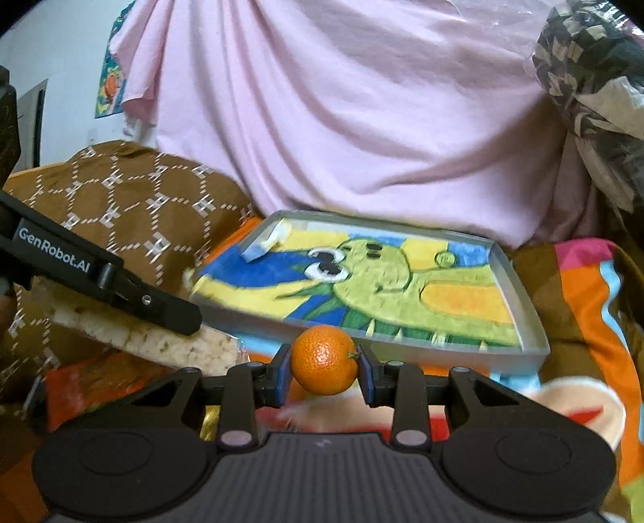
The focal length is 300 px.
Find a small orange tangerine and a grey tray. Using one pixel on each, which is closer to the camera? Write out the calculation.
Small orange tangerine: pixel (323, 358), depth ≈ 12.5 cm
Grey tray: pixel (512, 287), depth ≈ 32.3 cm
Compare the depths: 12.5 < 32.3
Closer: small orange tangerine
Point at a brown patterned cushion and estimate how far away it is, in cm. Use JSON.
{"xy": [132, 197], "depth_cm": 35.2}
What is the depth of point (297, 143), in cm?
44.7
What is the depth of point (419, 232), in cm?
44.3
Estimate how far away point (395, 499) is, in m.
0.039
